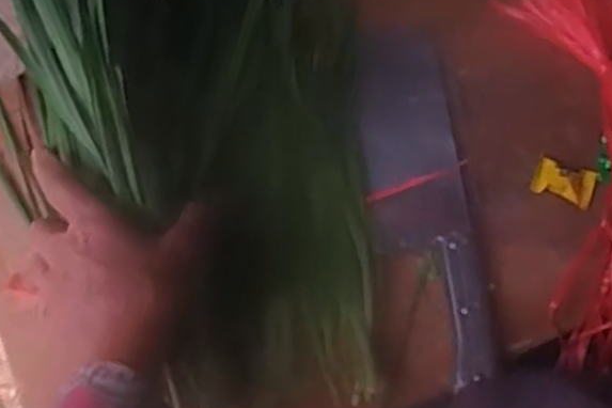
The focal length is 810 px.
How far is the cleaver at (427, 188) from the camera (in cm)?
55.1
